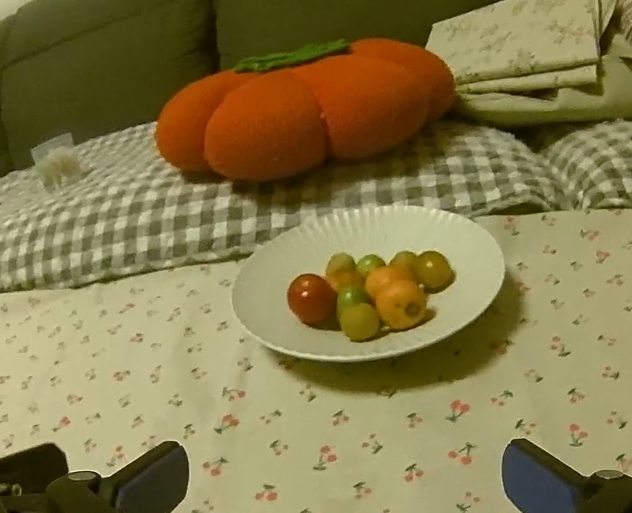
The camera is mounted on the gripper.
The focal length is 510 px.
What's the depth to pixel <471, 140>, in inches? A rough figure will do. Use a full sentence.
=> Pixel <471, 140> is at a depth of 23 in.
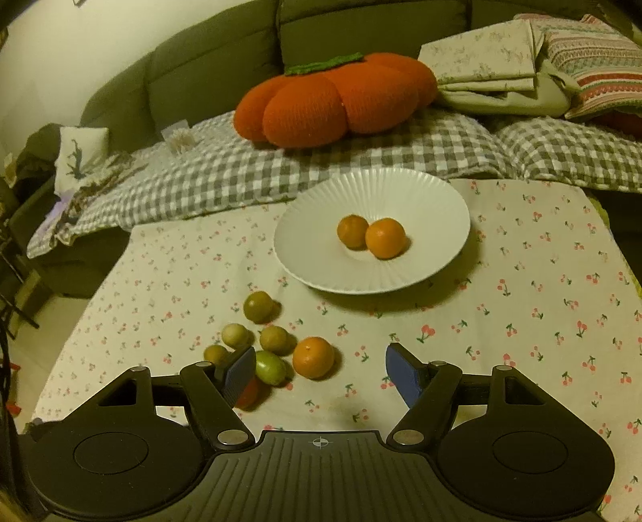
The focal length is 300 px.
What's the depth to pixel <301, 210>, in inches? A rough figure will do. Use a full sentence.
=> Pixel <301, 210> is at a depth of 14 in.
